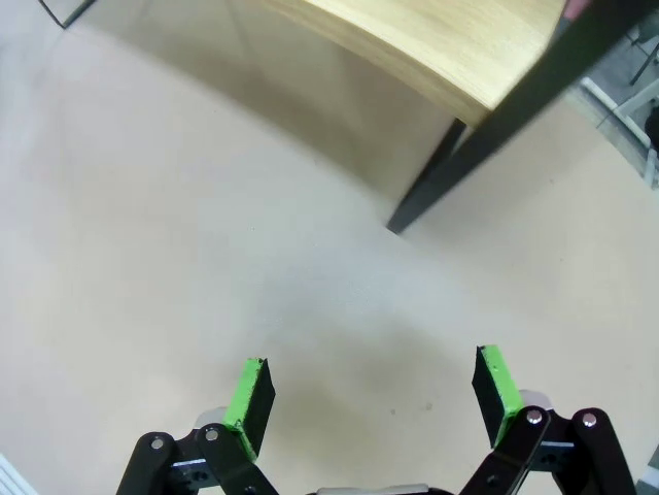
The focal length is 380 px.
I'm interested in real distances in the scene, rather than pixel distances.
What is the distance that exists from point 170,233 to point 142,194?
0.038 m

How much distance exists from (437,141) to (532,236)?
0.330 ft

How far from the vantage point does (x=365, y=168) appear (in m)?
0.252

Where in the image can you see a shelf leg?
[454, 170]

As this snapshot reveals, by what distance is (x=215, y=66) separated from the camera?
0.261m

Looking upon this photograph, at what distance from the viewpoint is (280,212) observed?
24.8 centimetres

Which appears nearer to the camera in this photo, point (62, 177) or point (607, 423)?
point (607, 423)

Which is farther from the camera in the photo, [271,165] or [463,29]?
[271,165]

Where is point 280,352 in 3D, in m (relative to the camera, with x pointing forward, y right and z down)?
(0.237, -0.027, 0.061)

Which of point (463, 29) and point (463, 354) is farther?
point (463, 354)

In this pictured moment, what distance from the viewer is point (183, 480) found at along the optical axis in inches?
3.27

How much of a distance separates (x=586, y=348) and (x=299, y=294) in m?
0.229

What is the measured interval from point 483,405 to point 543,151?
0.779ft

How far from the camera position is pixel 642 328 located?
0.241 meters

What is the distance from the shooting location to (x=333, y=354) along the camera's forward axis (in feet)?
0.778

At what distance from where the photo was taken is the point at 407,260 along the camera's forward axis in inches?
9.66

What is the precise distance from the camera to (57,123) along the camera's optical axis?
25.3 cm

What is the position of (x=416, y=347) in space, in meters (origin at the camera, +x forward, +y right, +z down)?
(0.239, 0.063, 0.059)
